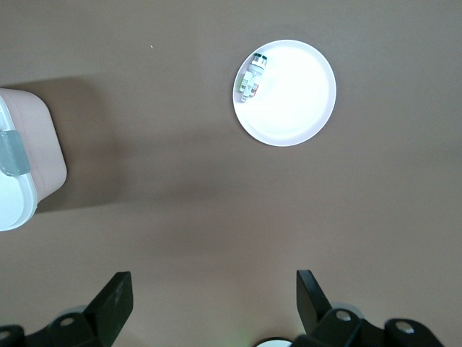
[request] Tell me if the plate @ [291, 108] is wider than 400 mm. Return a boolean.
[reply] false
